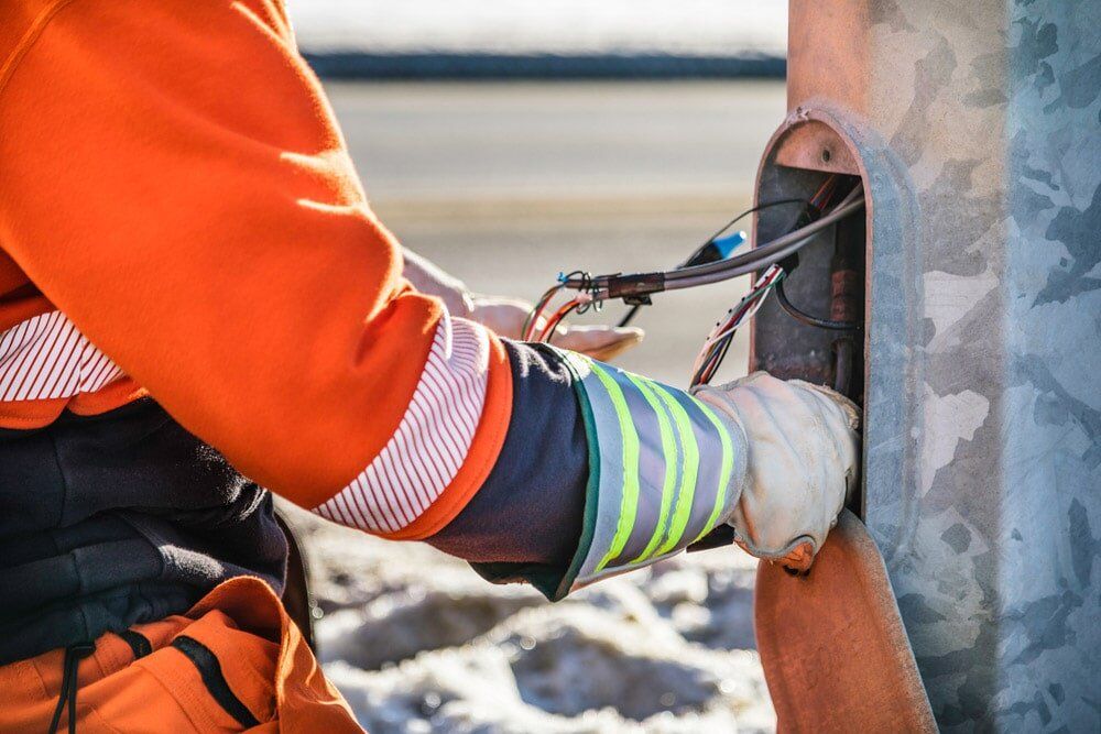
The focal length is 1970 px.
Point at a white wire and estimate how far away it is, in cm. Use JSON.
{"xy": [742, 318], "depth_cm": 135.2}
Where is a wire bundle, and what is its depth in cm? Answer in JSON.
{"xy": [698, 277], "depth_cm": 135.5}
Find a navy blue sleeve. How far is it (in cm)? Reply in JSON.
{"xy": [529, 479], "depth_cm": 115.0}
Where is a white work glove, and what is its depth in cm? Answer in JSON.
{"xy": [514, 314], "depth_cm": 153.5}
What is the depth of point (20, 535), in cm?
115.1
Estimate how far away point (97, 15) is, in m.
1.071
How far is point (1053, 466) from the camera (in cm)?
128.0
